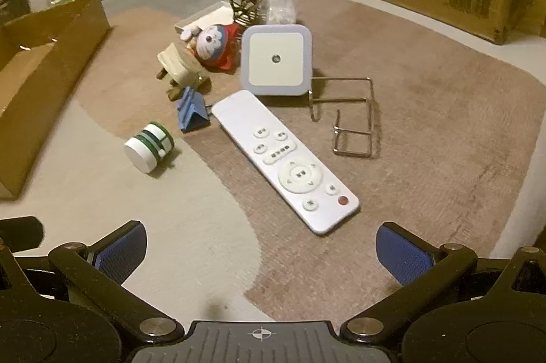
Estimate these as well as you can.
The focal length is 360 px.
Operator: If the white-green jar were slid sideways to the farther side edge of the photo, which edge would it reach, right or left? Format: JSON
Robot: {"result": "right"}
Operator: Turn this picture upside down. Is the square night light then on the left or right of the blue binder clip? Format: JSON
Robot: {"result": "left"}
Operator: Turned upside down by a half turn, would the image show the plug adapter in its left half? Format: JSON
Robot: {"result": "no"}
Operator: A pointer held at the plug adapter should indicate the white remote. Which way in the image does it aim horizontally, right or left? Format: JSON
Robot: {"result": "right"}
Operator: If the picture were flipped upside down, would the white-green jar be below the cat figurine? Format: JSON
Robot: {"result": "no"}
